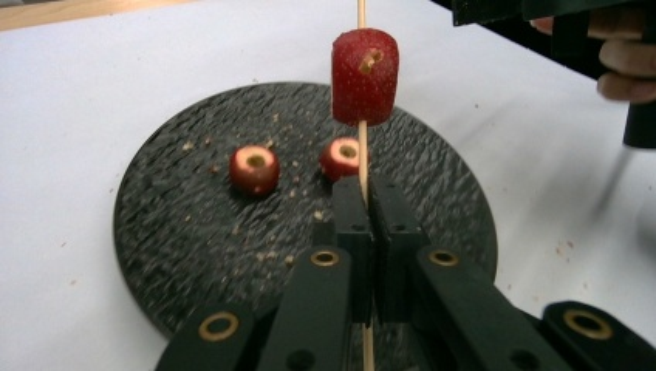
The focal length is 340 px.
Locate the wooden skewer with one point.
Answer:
(361, 158)

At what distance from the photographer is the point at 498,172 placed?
0.263 meters

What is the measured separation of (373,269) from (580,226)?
228 millimetres

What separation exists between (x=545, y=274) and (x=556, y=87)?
263mm

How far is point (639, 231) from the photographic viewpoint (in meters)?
0.243

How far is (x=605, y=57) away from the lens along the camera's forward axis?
18.7cm

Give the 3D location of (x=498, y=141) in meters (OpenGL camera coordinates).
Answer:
(0.147, 0.038, -0.289)

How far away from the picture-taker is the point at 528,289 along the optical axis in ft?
0.643

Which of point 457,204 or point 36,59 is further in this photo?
point 36,59

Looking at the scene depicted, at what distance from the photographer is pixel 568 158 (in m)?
0.288

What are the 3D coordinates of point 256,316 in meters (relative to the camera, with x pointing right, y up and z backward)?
(-0.014, -0.024, -0.063)

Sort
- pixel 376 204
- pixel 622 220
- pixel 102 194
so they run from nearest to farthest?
pixel 376 204 → pixel 102 194 → pixel 622 220

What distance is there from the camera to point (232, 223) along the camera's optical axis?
0.598 feet

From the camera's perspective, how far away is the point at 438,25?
1.439 ft

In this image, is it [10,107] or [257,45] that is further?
[257,45]

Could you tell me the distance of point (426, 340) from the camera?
0.230 ft

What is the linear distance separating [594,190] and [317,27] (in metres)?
0.310

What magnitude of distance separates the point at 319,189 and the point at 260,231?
0.155 feet
